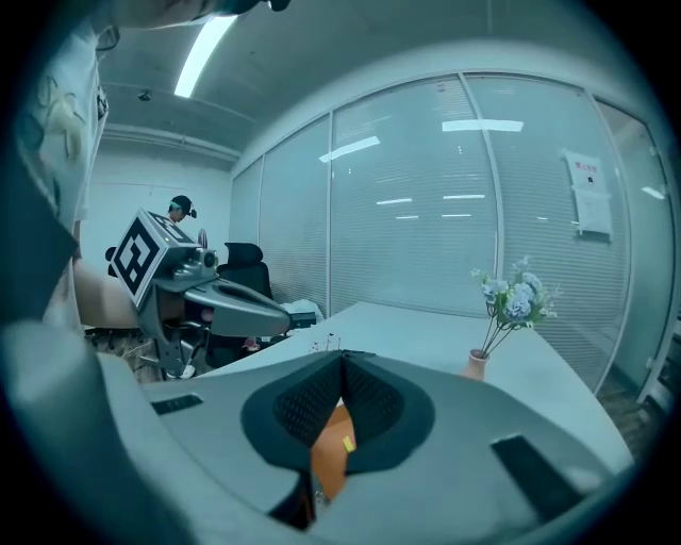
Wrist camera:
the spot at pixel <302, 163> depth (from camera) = 53.2 in
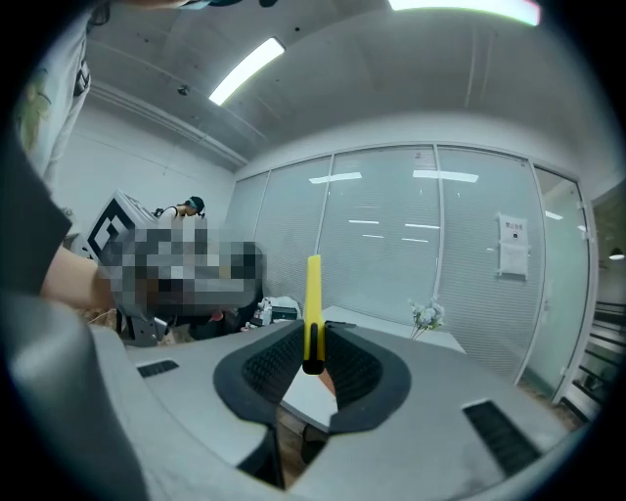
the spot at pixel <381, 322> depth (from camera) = 39.6 in
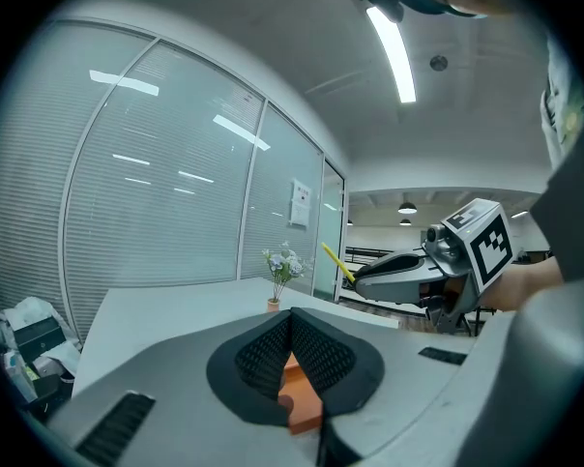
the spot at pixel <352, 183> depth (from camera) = 105.2 in
